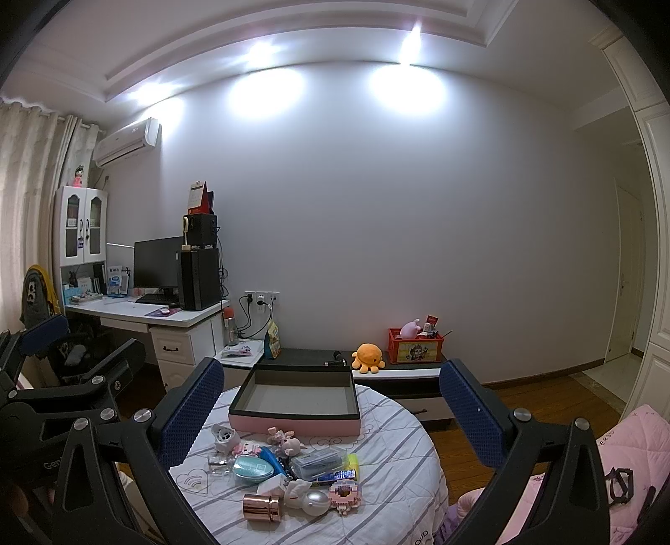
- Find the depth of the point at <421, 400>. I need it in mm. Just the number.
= 1317
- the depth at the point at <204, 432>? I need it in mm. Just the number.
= 449
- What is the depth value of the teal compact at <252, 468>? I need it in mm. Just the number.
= 346
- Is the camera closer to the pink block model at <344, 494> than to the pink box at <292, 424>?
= Yes
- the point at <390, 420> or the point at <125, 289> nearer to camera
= point at <390, 420>
